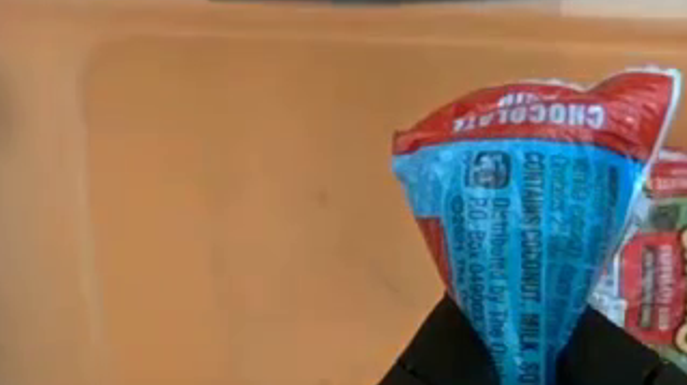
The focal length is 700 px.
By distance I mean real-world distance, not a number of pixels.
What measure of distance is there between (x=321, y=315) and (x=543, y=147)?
0.15 m

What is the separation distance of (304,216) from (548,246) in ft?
0.45

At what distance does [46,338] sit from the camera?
0.774ft

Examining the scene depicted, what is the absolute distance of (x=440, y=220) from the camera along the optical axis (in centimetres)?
8.2

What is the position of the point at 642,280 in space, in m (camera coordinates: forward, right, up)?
(0.167, 0.075, -0.022)

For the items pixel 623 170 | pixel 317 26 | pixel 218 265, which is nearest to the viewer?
pixel 623 170

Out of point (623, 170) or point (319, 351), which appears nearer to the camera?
point (623, 170)

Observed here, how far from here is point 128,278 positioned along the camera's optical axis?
226 millimetres

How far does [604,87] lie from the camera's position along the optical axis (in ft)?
0.26

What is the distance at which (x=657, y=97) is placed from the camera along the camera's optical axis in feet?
0.26

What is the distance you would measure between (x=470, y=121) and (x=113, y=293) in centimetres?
17.4

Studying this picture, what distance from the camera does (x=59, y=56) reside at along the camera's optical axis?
0.21 m

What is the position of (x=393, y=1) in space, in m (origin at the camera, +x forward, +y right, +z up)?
(0.191, 0.014, 0.053)

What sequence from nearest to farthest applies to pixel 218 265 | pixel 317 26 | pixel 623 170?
1. pixel 623 170
2. pixel 317 26
3. pixel 218 265

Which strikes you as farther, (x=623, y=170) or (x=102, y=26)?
(x=102, y=26)

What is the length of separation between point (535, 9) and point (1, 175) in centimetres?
16.6

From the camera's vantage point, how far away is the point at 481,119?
81 millimetres

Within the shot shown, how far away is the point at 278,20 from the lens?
7.79 inches

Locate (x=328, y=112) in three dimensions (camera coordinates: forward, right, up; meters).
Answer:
(0.202, -0.004, 0.023)

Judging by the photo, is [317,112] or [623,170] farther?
[317,112]

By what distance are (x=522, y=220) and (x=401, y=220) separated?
128 millimetres

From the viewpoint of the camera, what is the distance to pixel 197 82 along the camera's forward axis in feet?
0.68
